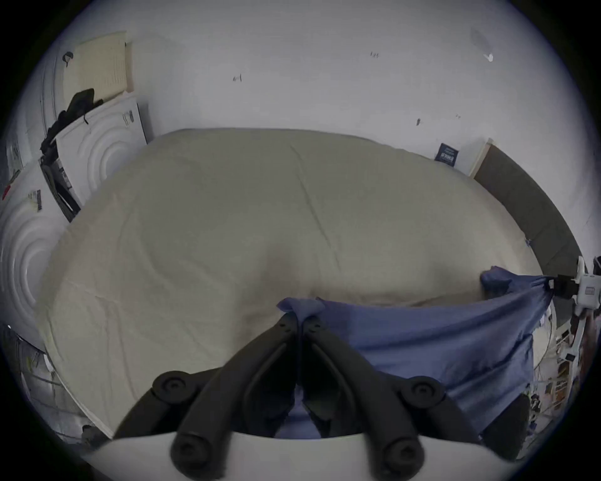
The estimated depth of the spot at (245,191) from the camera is 36.2 centimeters.
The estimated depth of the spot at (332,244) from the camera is 29.0 centimeters.
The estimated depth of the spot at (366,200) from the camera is 38.5 centimeters.
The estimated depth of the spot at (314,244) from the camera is 28.8 centimeters.
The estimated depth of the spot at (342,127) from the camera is 78.3 centimeters.
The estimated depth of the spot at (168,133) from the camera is 67.9 centimeters.
